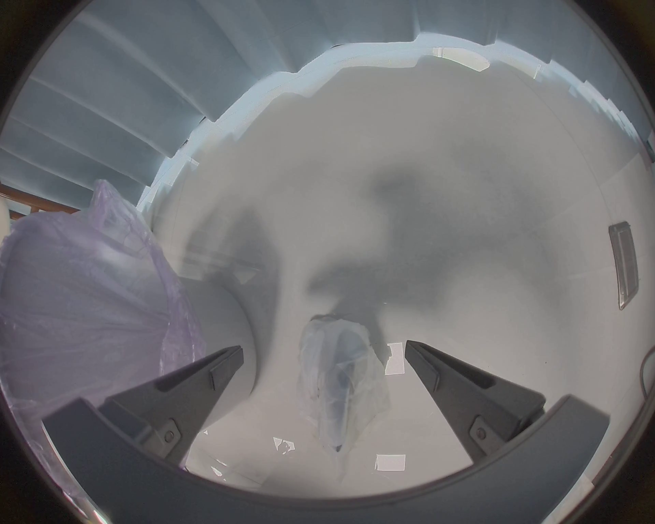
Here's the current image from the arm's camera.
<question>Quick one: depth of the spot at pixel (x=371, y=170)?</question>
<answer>0.19 metres.</answer>
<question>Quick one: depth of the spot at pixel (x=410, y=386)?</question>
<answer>0.14 metres.</answer>
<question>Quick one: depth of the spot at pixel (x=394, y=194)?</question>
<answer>0.17 metres.</answer>
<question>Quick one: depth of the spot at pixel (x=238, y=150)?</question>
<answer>0.29 metres.</answer>
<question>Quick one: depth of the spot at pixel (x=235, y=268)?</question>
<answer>0.24 metres.</answer>
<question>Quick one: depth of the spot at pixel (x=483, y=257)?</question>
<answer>0.13 metres.</answer>
